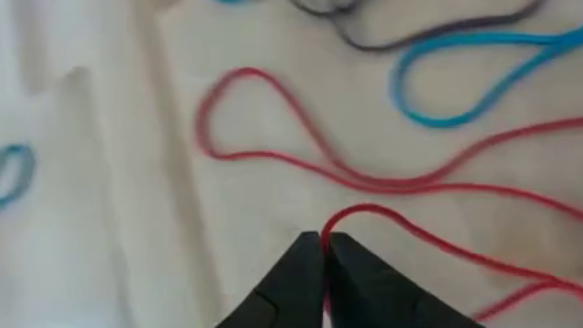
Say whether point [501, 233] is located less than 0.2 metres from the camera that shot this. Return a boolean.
True
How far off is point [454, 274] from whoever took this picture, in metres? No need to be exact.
0.14 metres
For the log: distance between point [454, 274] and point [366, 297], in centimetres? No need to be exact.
7 centimetres
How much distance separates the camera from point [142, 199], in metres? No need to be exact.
0.19 metres
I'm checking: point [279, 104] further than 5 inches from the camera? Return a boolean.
True
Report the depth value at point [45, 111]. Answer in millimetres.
220 millimetres
